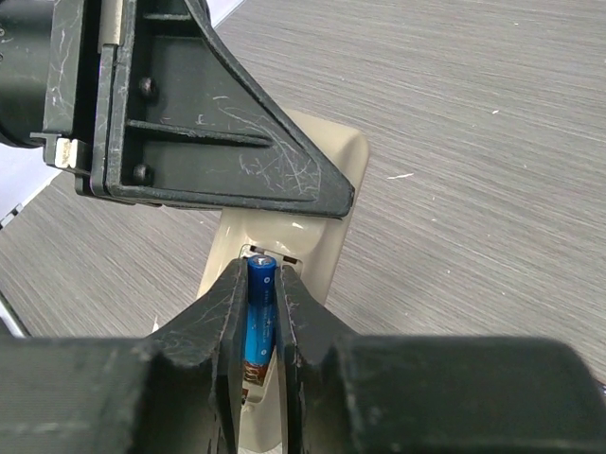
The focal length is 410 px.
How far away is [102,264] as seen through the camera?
0.462 m

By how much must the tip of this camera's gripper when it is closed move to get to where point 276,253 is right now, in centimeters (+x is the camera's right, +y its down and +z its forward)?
(0.5, -0.7, 0.3)

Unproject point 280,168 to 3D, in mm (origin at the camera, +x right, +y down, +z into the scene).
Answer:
(-8, -20, 144)

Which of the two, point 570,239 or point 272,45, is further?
point 272,45

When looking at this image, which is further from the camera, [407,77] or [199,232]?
[407,77]

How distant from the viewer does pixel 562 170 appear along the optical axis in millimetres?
392

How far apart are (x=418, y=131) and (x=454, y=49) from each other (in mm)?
140

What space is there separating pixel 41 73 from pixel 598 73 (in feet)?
1.665

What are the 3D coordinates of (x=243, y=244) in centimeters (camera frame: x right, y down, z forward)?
(-2.3, 0.7, 15.3)

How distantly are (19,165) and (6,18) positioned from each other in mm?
576

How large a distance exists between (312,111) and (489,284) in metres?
0.288

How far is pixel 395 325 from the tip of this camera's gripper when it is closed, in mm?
231

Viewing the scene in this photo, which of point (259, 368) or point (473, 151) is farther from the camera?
point (473, 151)

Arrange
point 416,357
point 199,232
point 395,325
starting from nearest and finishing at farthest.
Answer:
point 416,357 < point 395,325 < point 199,232

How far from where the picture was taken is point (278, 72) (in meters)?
0.571

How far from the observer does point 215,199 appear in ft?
0.447

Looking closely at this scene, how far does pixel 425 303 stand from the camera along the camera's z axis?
0.355 meters

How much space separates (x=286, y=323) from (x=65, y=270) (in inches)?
18.66

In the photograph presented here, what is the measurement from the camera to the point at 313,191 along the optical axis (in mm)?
145

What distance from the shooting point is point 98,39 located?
5.23 inches

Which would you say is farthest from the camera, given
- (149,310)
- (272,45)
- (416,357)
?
(272,45)

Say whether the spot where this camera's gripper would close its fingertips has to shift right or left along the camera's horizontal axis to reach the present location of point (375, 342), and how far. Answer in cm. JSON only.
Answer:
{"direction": "right", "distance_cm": 2.2}

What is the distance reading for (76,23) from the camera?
12.6 centimetres

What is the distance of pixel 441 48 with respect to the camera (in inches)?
20.41

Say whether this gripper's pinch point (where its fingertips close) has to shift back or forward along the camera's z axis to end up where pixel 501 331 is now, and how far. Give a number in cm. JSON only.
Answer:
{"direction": "forward", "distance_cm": 18.2}

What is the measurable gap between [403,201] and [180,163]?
0.307m

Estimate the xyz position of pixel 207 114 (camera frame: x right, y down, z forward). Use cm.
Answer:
(-3.4, -4.0, 14.3)
